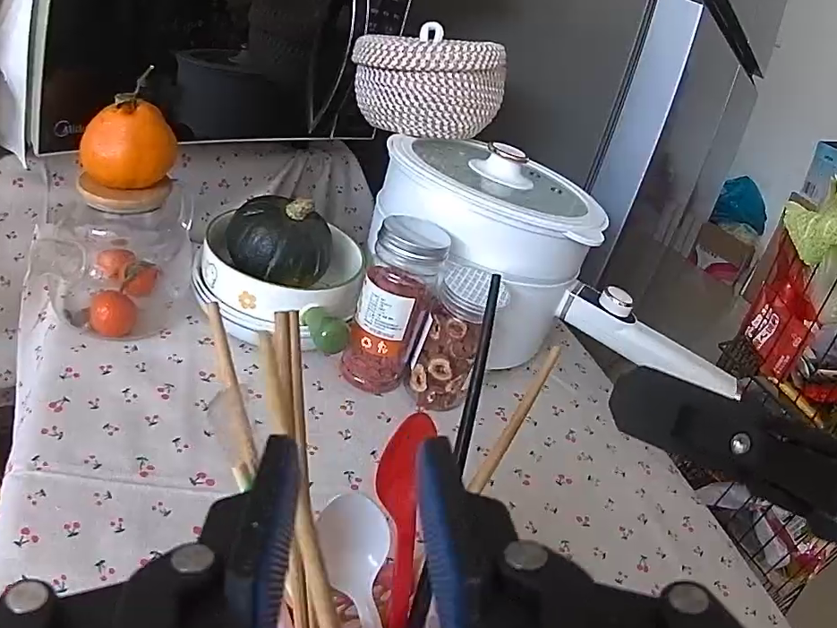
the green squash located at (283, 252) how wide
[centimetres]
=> about 9.9 centimetres
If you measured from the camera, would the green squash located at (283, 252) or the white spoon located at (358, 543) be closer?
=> the white spoon
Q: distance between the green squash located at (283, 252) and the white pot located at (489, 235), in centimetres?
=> about 17.4 centimetres
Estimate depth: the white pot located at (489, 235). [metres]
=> about 0.446 metres
